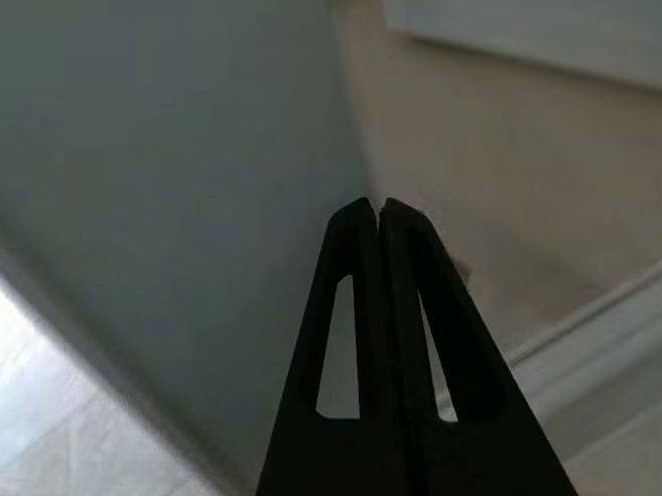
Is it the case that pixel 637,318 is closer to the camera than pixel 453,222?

yes

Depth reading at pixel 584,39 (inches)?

17.4

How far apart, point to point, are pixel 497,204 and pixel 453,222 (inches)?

1.2

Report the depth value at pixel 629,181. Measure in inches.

15.8

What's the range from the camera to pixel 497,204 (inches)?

16.5

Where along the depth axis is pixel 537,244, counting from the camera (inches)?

15.5

